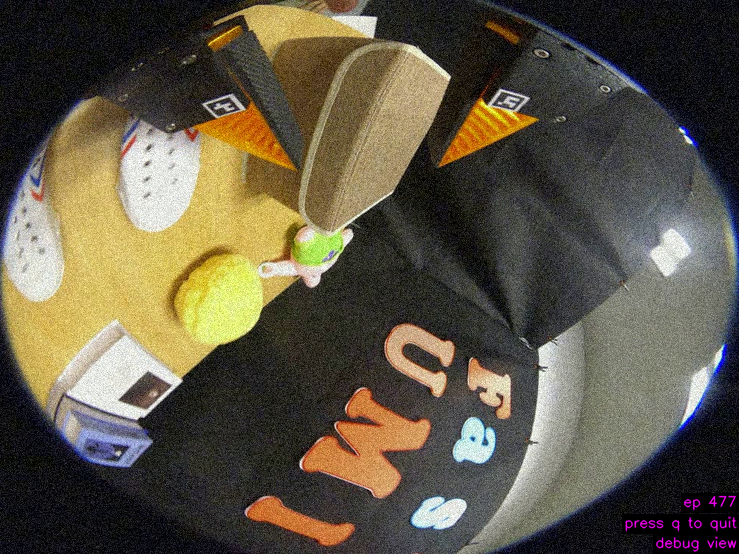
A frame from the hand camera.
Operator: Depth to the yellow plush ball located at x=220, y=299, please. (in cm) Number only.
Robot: 30.5
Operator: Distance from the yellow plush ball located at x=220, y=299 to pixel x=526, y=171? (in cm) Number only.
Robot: 107.1
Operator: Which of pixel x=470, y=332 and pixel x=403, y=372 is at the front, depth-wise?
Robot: pixel x=403, y=372
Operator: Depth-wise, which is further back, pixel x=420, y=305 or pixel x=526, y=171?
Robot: pixel x=420, y=305
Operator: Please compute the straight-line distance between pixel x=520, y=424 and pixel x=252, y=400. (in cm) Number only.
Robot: 113.0
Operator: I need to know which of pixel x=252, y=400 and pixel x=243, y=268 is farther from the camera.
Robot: pixel x=252, y=400
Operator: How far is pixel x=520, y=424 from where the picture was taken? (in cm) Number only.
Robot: 81.9
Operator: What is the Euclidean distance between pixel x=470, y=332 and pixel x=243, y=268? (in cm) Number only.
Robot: 105.5
